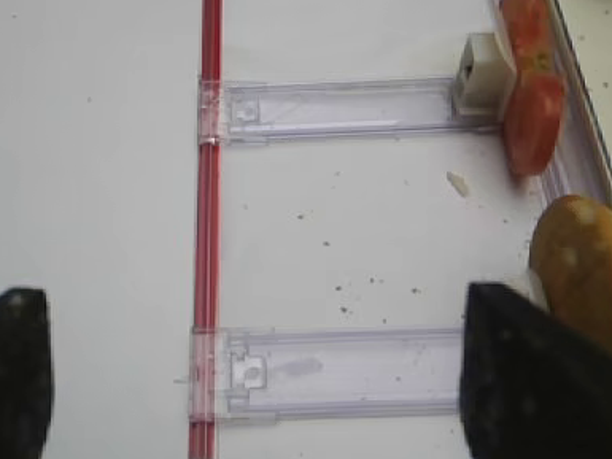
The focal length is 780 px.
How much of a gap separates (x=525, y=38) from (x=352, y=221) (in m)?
0.12

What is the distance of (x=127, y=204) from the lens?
376 millimetres

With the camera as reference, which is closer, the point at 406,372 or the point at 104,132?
the point at 406,372

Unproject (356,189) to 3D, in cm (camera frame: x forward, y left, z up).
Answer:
(38.1, -2.5, 1.9)

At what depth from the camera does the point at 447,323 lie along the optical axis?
1.144 ft

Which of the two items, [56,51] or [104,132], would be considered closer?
[104,132]

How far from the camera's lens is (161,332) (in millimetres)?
345

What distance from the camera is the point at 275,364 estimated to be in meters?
0.34

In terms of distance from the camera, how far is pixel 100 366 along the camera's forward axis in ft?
1.11

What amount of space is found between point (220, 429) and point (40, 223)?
0.436 ft

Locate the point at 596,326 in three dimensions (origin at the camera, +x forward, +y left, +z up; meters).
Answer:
(0.267, -0.094, -0.031)

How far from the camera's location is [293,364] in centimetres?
33.9

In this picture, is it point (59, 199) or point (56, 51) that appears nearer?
point (59, 199)

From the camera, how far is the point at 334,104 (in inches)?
15.93

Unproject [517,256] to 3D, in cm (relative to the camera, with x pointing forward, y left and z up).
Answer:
(36.4, -9.5, -1.2)

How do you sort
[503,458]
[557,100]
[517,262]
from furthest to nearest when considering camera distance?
1. [517,262]
2. [557,100]
3. [503,458]

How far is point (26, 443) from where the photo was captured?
0.11 metres

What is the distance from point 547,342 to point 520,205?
0.942 feet

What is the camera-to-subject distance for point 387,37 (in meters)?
0.43

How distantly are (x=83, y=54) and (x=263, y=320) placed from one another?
0.19m

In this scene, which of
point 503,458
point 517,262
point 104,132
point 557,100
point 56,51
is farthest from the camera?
point 56,51

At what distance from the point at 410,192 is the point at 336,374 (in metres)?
0.10

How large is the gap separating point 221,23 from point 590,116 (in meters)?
0.20
